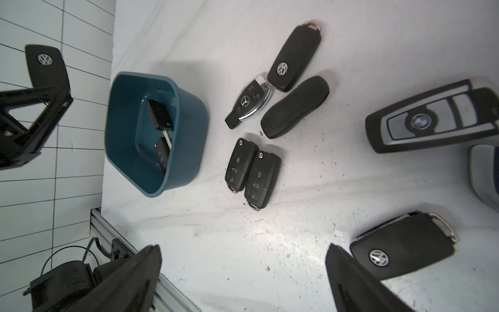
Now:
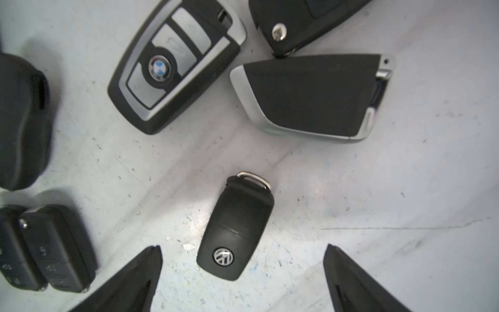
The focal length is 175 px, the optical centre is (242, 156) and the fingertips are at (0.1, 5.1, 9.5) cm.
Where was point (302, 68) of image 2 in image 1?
out of view
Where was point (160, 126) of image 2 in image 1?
[389, 151]
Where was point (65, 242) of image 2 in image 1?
[272, 178]
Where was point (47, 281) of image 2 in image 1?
[243, 190]
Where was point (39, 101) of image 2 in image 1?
[318, 103]
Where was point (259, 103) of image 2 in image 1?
[493, 179]
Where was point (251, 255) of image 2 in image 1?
[402, 274]
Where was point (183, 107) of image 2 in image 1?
[415, 149]
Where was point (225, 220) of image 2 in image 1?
[401, 236]
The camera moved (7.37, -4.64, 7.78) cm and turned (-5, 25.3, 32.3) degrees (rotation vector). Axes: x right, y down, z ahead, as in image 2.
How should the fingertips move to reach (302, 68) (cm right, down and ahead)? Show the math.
Same point in image 1: out of view, so can't triangulate
Depth by eye ≈ 8.5 cm
Right of the camera ≈ 2.9 cm
Down from the camera ≈ -4.0 cm
Offset = (right, down, depth) - fingertips = (2.9, -4.0, 8.5) - (0.1, 5.1, 9.5) = (2.8, -9.1, -1.0) cm
Would the fingertips close on that exact spot? no
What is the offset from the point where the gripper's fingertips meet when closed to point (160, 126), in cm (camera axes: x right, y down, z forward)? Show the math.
Same point in image 1: (389, 151)
Lens distortion: small
Corrected for the turn = (389, 151) rotated by (5, -25.3, -32.3) degrees = (270, 94)
Disparity in x = 270 - 160 = 110 px
Pixels from centre = 270 - 242 = 28 px
Depth = (focal length × move right - pixels from centre × move ahead) / disparity = (175 × 7.37 - 28 × 7.78) / 110 = (1289.75 - 217.84) / 110 = 1071.91 / 110 = 9.7 cm
Right of the camera ≈ -4.6 cm
Down from the camera ≈ -1.5 cm
Offset = (right, down, depth) - fingertips = (-4.6, -1.5, 9.7) - (0.1, 5.1, 9.5) = (-4.7, -6.6, 0.2) cm
Would the fingertips close on that exact spot? no
